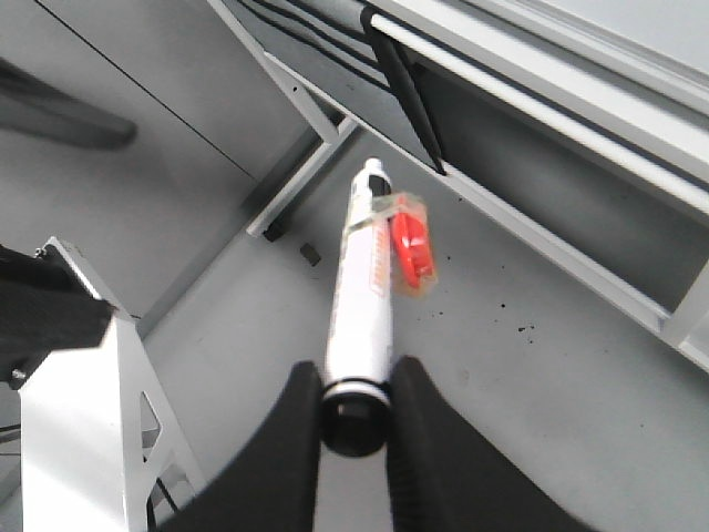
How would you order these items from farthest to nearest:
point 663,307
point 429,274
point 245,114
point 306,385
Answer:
point 245,114 → point 663,307 → point 429,274 → point 306,385

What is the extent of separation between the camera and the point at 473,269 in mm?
1087

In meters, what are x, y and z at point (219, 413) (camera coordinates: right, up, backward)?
(-0.310, -0.355, -1.213)

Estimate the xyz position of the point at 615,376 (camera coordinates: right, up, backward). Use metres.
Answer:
(0.434, -0.207, -0.927)

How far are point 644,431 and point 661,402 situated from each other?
55 mm

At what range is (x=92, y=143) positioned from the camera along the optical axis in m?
0.162

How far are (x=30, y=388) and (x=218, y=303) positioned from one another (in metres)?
0.884

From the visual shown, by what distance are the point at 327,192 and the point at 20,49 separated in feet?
2.224

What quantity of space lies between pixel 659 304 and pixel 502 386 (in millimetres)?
492

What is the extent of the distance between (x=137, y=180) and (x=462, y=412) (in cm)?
73.6

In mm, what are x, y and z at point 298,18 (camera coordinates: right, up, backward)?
(-62, 242, -561)

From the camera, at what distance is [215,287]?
4.338 feet

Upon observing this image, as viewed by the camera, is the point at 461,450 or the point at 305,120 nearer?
the point at 461,450

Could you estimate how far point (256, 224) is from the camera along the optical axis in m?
1.231

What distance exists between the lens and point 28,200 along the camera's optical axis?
0.892 m

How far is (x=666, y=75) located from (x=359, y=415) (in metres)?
0.214

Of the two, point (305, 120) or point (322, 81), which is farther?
point (305, 120)

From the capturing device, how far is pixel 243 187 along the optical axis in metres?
1.191

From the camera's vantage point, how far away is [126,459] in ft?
1.420

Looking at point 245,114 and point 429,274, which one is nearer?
point 429,274

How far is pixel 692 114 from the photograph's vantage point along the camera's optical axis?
0.865 feet

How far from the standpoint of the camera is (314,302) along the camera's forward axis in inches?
47.60

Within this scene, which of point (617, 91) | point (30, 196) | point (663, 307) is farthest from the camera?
point (30, 196)
